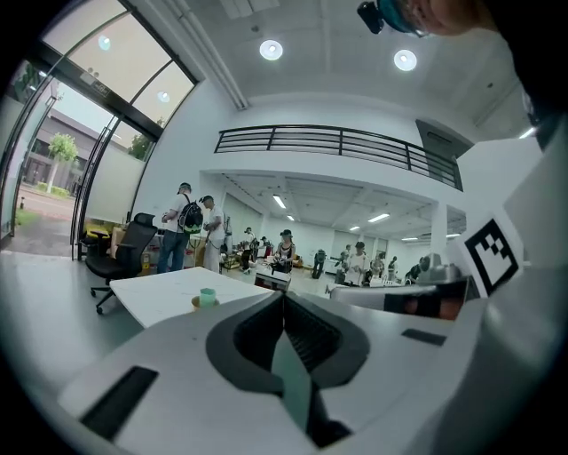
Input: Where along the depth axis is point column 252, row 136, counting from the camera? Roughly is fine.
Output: Maybe 287 centimetres.
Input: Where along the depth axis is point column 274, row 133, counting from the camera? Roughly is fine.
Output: Maybe 271 centimetres.
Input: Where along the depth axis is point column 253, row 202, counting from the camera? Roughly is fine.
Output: Maybe 541 centimetres.
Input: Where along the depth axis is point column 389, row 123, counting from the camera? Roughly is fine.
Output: Maybe 212 centimetres.
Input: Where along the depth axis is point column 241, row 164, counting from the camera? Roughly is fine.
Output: Maybe 261 centimetres.
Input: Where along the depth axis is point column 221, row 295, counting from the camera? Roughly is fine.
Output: Maybe 66 centimetres.
